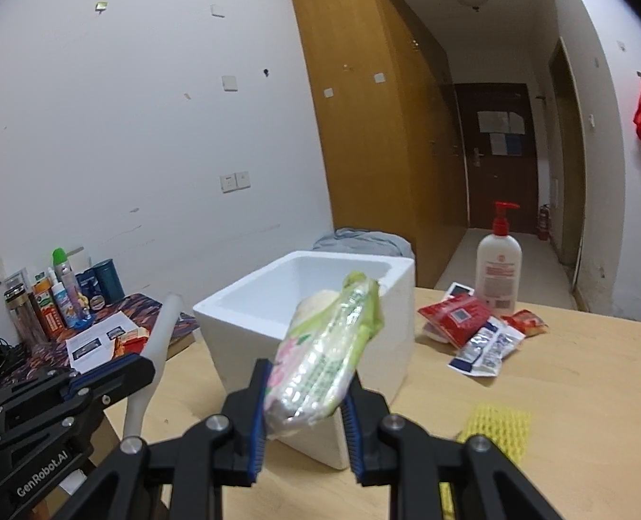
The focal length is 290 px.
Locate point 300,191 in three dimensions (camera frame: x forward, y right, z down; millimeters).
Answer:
(1730, -120, -414)

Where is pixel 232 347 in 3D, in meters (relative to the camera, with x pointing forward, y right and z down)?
(0.253, -0.082, 0.080)

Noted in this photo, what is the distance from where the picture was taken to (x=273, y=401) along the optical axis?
84 mm

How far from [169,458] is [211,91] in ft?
4.885

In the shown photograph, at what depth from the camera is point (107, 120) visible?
800 mm

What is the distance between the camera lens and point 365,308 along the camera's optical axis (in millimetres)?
117

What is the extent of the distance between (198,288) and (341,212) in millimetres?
1115

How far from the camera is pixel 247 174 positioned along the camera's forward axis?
4.598 ft

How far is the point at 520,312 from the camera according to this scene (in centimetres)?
41.2

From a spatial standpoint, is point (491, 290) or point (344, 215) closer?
point (491, 290)

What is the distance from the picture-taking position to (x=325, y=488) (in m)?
0.217

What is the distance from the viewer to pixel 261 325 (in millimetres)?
223

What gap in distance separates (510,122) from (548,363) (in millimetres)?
3944

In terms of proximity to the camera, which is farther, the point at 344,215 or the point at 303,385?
the point at 344,215

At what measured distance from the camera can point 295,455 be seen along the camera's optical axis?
261 mm

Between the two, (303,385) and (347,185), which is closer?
(303,385)

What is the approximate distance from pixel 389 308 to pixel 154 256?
1.063 meters

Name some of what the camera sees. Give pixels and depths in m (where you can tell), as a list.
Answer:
- foam sheet (159, 335): 0.157 m
- pump bottle (498, 266): 0.415 m
- wooden table (589, 397)
